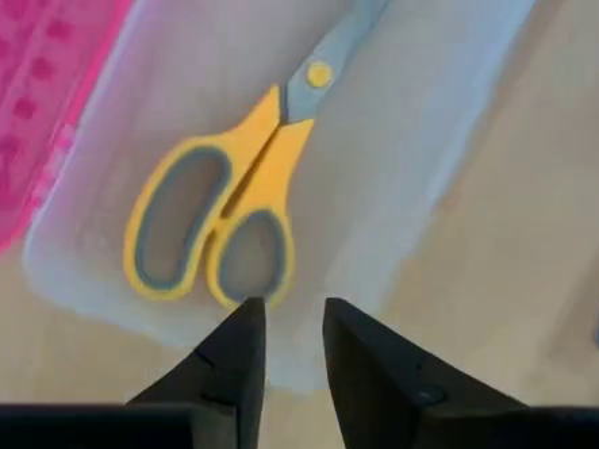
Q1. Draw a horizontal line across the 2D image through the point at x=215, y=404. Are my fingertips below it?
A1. No.

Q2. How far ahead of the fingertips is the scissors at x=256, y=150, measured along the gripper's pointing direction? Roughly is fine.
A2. About 9 cm.

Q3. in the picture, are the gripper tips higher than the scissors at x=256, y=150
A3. No.

